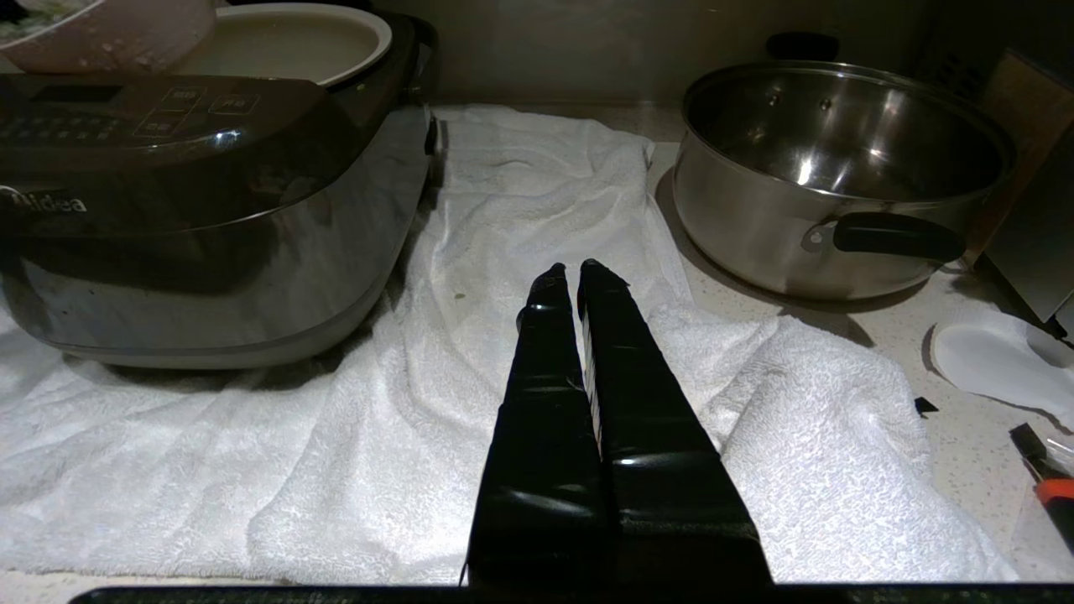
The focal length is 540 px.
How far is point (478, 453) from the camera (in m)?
0.338
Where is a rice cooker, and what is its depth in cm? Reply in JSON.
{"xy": [211, 194], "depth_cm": 26.1}
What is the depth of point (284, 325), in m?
0.325
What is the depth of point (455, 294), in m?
0.433
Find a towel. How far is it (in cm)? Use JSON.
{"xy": [289, 472], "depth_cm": 33.1}
